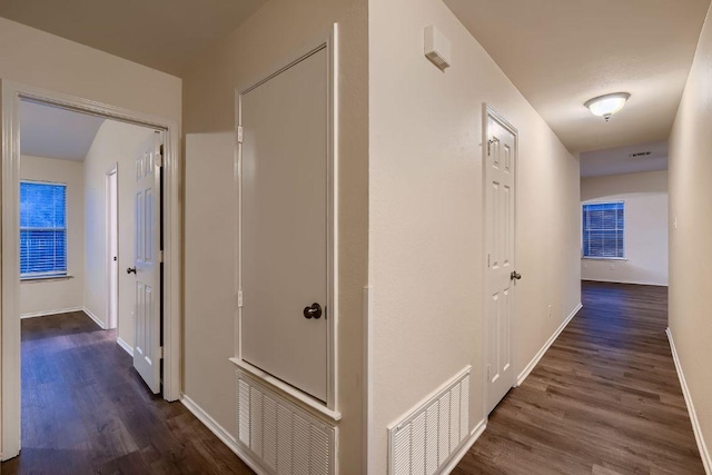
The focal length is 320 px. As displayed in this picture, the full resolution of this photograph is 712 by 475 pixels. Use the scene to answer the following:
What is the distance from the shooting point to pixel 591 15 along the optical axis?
5.77 ft

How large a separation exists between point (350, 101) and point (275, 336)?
46.3 inches

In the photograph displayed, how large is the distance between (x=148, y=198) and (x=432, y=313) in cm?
252

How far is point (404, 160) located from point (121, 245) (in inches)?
152

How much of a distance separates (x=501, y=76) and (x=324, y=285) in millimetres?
2092

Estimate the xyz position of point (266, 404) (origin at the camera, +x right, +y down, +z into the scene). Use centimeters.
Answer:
(-46, 86, 165)

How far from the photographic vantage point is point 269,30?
1.70 metres

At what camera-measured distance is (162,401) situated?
2506 millimetres

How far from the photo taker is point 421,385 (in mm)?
1522

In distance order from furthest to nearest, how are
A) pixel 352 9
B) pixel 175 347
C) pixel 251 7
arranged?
pixel 175 347
pixel 251 7
pixel 352 9

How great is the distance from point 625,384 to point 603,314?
2.85 m

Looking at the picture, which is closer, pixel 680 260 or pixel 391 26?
pixel 391 26

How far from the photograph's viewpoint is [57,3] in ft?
5.57

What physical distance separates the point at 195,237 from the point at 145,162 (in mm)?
1082

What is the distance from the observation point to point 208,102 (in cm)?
221

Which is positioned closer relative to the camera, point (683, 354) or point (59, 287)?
point (683, 354)

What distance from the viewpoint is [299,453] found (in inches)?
58.3

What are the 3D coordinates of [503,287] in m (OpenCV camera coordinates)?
(1.12, 0.38, 2.43)

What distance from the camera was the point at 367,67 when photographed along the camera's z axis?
4.05ft

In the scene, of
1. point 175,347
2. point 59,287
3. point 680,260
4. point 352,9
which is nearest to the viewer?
point 352,9

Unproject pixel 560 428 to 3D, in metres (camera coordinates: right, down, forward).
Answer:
(1.37, 1.28, 2.15)

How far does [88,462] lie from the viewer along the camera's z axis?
187 cm

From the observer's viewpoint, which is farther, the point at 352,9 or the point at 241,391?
the point at 241,391
